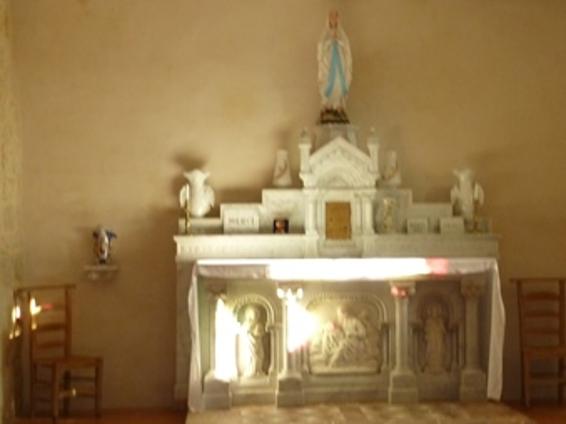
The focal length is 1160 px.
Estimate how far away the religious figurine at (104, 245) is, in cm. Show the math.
Opposite edges: (106, 228), (96, 264)
Actual span ≈ 26.9 cm
Span in pixels = √((106 - 96)² + (264 - 228)²) = 37 px
Distance from the camera = focal length · actual span / span in pixels = 1160 · 26.9 / 37 = 843.4 cm
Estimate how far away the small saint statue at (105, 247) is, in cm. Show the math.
Opposite edges: (106, 228), (97, 264)
Actual span ≈ 27.3 cm
Span in pixels = √((106 - 97)² + (264 - 228)²) = 37 px
Distance from the camera = focal length · actual span / span in pixels = 1160 · 27.3 / 37 = 855.9 cm
